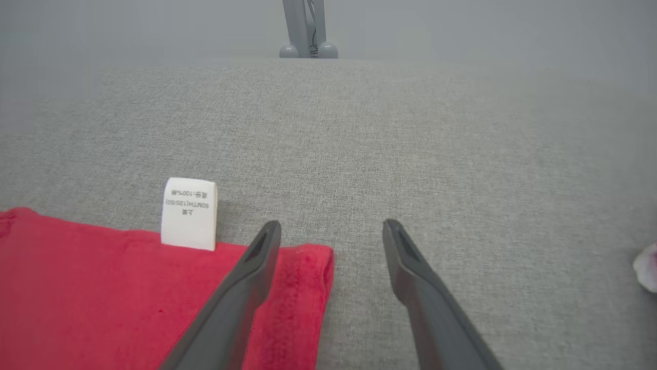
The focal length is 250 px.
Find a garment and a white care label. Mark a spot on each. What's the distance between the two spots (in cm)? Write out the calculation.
Garment: at (105, 291), depth ≈ 11.0 cm
White care label: at (188, 230), depth ≈ 11.7 cm
Offset across the image ≈ 4.3 cm
Depth offset = 11.7 − 11.0 = 0.7 cm
Distance = √(offset across the image² + depth offset²) = √(4.3² + 0.7²) = 4.4 cm
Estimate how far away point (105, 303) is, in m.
0.11
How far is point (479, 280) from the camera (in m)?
0.11
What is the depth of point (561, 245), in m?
0.12
